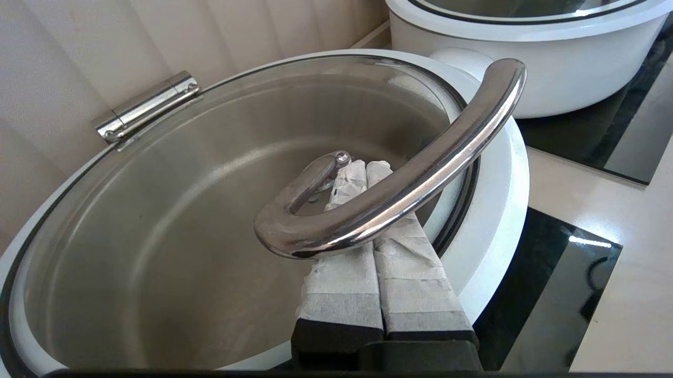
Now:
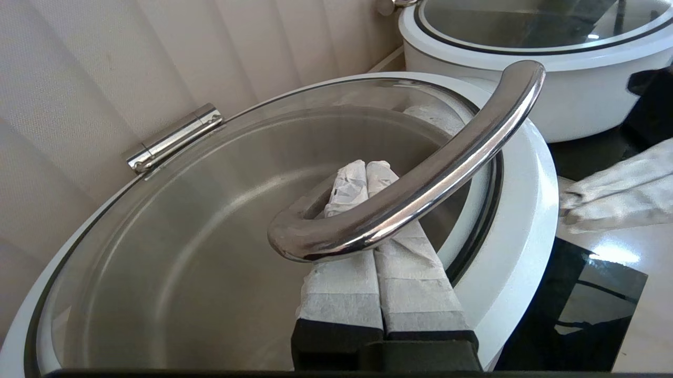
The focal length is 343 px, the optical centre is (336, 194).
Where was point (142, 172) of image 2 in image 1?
[113, 142]
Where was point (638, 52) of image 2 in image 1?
[624, 22]
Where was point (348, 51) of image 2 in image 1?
[333, 21]
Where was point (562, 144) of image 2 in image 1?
[546, 119]
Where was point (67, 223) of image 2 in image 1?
[33, 194]
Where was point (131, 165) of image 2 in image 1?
[101, 133]
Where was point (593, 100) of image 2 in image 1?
[578, 73]
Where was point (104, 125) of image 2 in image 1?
[70, 90]
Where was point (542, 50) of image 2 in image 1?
[530, 20]
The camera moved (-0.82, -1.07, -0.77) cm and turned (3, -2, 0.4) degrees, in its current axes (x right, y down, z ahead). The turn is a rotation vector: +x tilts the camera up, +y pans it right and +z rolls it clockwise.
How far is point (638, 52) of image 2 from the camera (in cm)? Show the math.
Same point in image 1: (624, 22)
Lens distortion: small
Corrected for the turn = (624, 22) rotated by (-3, 2, -0.4) degrees = (636, 37)
Parallax in y = 37 − 52 = -15 px
Pixels from centre = 37 − 194 = -157 px
Depth = (focal length × move down − pixels from centre × move ahead) / parallax = (343 × (-1.07) − (-157) × (-0.77)) / (-15) = (-367.01 − 120.89) / (-15) = -487.9 / (-15) = 32.5 cm
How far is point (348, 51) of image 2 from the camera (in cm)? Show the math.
Same point in image 1: (333, 21)
Lens distortion: small
Corrected for the turn = (333, 21) rotated by (-3, 2, -0.4) degrees = (344, 43)
Parallax in y = 43 − 51 = -8 px, too small to triangulate
Depth by eye ≈ 56.6 cm
